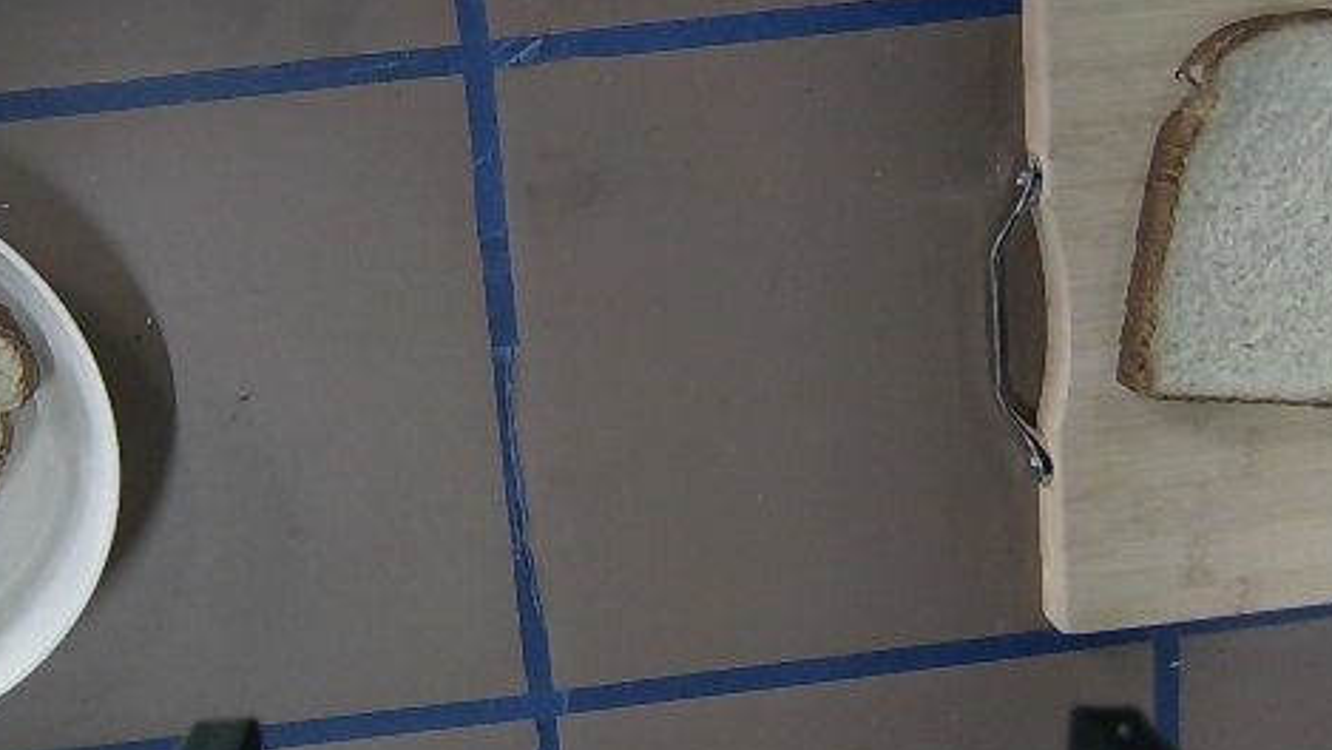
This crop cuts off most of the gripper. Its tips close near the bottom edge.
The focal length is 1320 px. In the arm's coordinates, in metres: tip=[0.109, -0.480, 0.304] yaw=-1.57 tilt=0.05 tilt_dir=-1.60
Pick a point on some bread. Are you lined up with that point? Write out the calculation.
Bread: at (1307, 154)
Going straight down, the gripper lands at: (548, 333)
Offset right in the picture ~ 0.257 m
Offset up in the picture ~ 0.057 m
Picture right, in the arm's axes = (cos(yaw), sin(yaw)) = (cos(-1.57), sin(-1.57)) = (0.001, -1.000)
Picture up, in the arm's axes = (-sin(yaw), cos(yaw)) = (1.000, 0.001)
Move = offset right * picture right + offset up * picture up = 0.257 * (0.001, -1.000) + 0.057 * (1.000, 0.001) = (0.057, -0.257) m
Target = tip + move = (0.109, -0.480) + (0.057, -0.257) = (0.166, -0.737) m
Length of the move = sqrt(0.057**2 + (-0.257)**2) = 0.263 m
Lined up (within 0.02 m)? 0.263 >= 0.02, so no
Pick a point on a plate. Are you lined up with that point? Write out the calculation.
Plate: at (21, 578)
Going straight down, the gripper lands at: (548, 333)
Offset right in the picture ~ -0.187 m
Offset up in the picture ~ -0.079 m
Picture right, in the arm's axes = (cos(yaw), sin(yaw)) = (cos(-1.57), sin(-1.57)) = (0.001, -1.000)
Picture up, in the arm's axes = (-sin(yaw), cos(yaw)) = (1.000, 0.001)
Move = offset right * picture right + offset up * picture up = -0.187 * (0.001, -1.000) + (-0.079) * (1.000, 0.001) = (-0.079, 0.187) m
Target = tip + move = (0.109, -0.480) + (-0.079, 0.187) = (0.030, -0.293) m
Length of the move = sqrt((-0.079)**2 + 0.187**2) = 0.203 m
Lined up (within 0.02 m)? 0.203 >= 0.02, so no
